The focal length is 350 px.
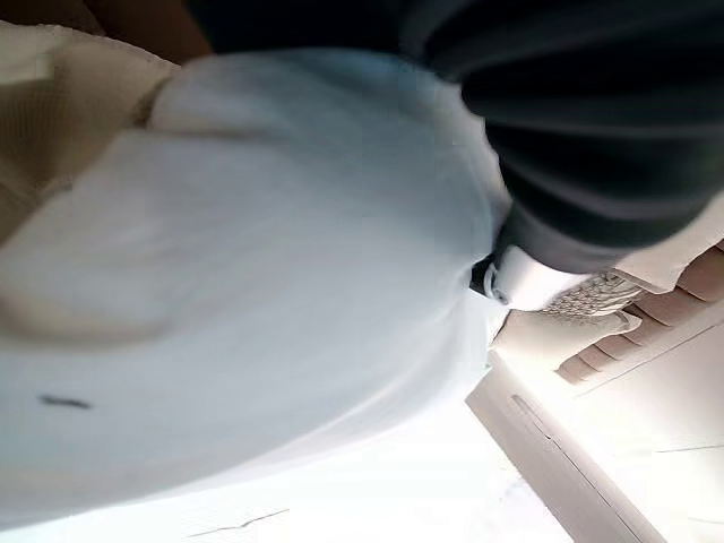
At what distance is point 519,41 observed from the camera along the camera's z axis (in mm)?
120

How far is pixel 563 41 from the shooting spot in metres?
0.12

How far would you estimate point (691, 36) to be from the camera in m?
0.10

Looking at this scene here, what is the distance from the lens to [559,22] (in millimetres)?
109

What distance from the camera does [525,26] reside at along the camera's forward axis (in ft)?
0.38
